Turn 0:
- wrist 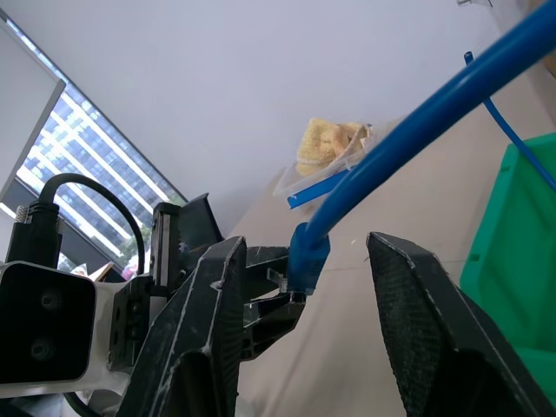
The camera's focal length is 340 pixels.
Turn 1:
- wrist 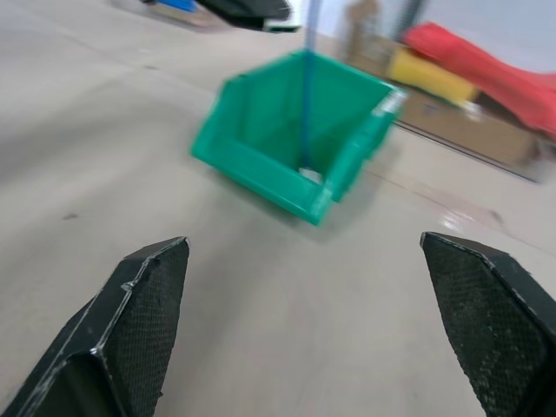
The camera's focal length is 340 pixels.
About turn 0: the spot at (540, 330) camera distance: 22cm
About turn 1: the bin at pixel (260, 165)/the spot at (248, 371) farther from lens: The bin at pixel (260, 165)
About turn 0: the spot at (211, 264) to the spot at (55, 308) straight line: 10cm
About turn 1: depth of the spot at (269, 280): 22cm
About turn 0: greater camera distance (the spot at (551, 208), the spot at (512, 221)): The spot at (551, 208)
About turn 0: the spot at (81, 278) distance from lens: 15cm
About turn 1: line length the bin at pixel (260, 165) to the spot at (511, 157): 35cm
